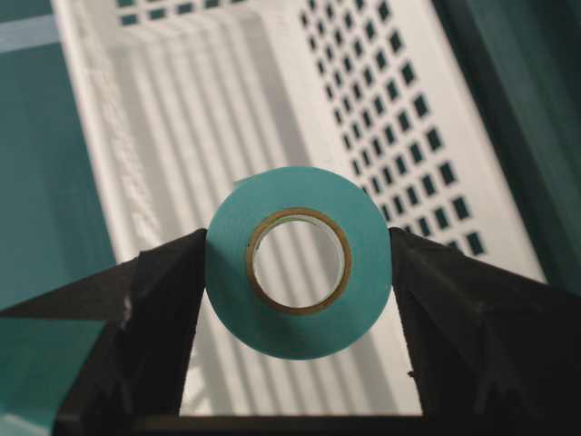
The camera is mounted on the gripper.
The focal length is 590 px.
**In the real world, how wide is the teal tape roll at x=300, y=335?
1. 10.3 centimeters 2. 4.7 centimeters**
2

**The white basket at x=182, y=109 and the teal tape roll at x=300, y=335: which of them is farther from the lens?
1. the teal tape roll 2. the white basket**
2

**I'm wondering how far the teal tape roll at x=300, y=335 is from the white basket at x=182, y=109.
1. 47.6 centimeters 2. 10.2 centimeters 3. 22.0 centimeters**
3

